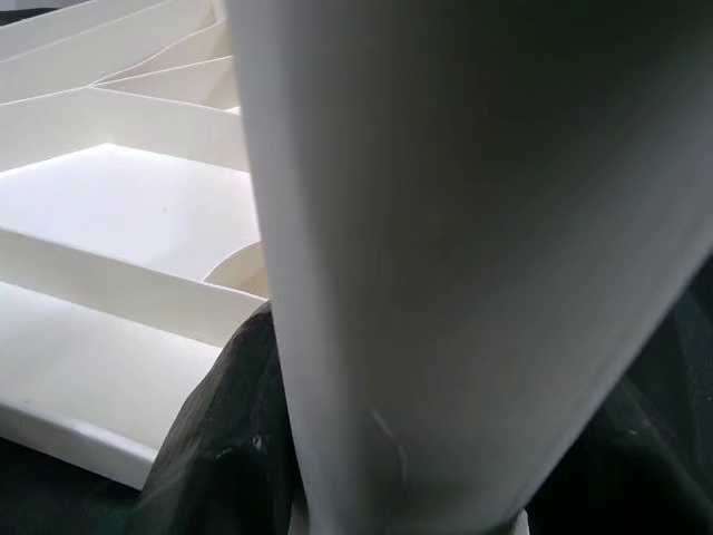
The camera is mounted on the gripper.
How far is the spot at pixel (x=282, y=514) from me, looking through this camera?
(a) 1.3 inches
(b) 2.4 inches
b
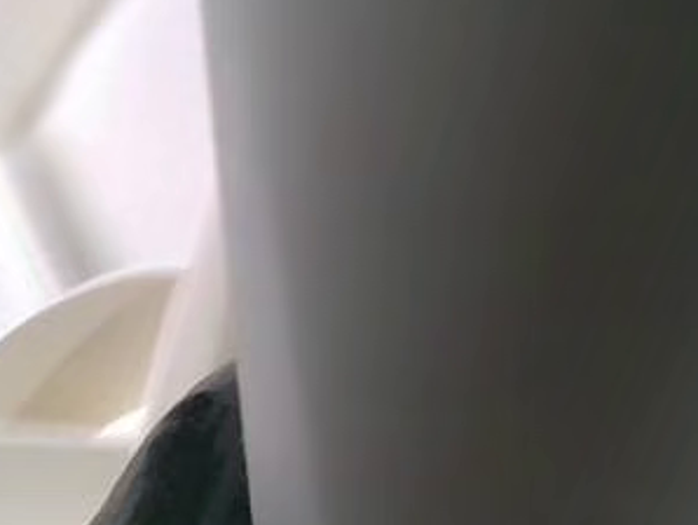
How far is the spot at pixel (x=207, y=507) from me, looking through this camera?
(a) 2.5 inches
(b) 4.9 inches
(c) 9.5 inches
a
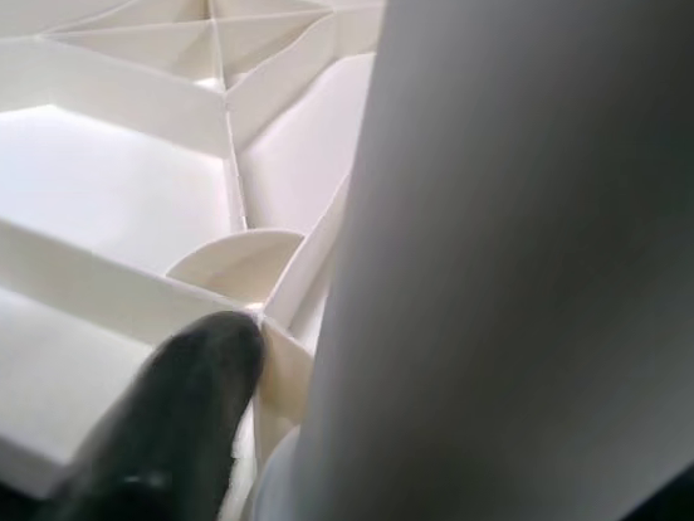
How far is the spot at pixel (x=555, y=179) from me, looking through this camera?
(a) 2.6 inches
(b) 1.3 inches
b
